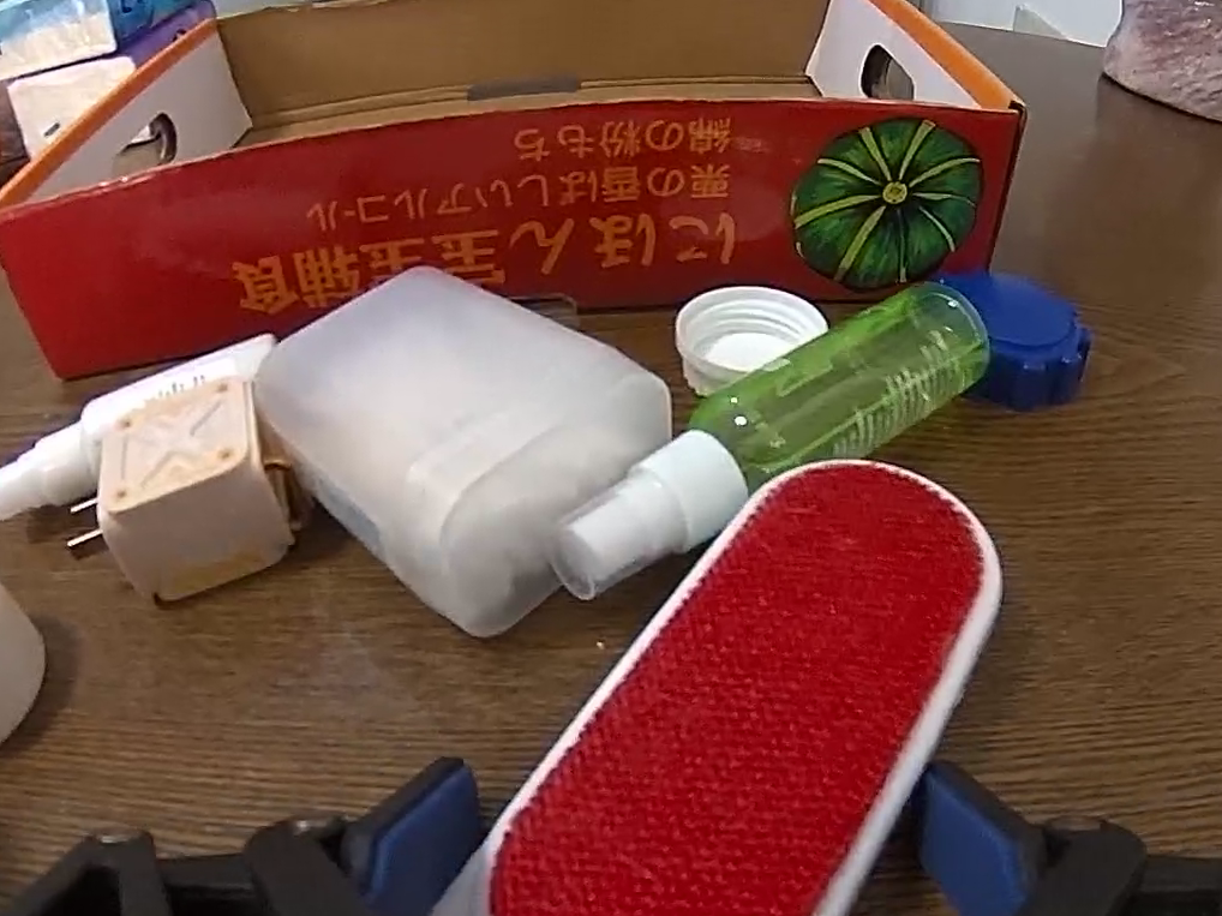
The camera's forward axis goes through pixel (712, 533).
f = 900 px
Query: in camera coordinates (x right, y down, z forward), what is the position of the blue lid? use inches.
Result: 3.8, -2.5, 9.3
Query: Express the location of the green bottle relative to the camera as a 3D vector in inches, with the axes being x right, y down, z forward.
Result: 1.6, -1.8, 7.9
